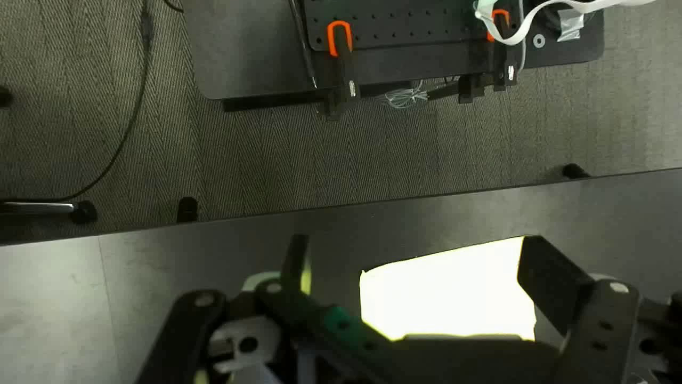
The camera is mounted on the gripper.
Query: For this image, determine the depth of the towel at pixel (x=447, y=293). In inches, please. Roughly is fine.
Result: Approximately 26 in.
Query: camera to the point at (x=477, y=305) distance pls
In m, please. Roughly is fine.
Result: Approximately 0.68 m.
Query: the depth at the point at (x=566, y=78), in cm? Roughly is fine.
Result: Approximately 153 cm.
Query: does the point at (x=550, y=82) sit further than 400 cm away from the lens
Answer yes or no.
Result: No.
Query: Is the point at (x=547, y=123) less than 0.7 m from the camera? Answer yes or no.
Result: No.
